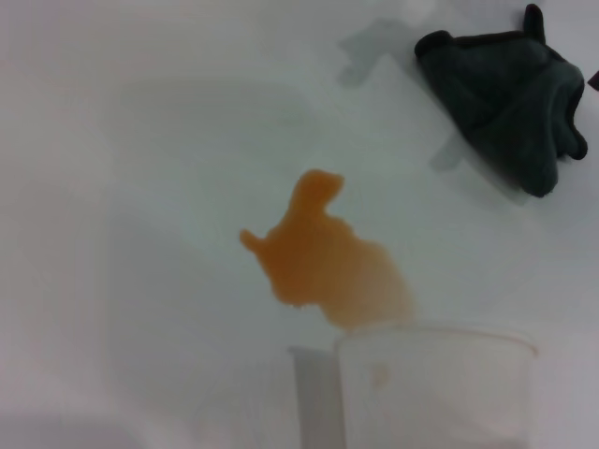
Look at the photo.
Between the point at x=138, y=370 and the point at x=517, y=116, the one closer to the camera is the point at x=138, y=370.
Of the point at x=113, y=109 and the point at x=460, y=24, the one farther from the camera is the point at x=460, y=24.
Measured in 3D, the distance from the point at x=517, y=116 to the point at x=485, y=407 is 0.16 m.
The segment joining the point at x=185, y=296 and the point at x=368, y=275 has a length of 0.09 m.
The segment joining the point at x=138, y=370 and the point at x=113, y=109 has a length of 0.12 m.
The camera is separated from the point at x=185, y=296 by 0.24 m.
The z-distance from the camera to the point at x=368, y=275 is 0.27 m.
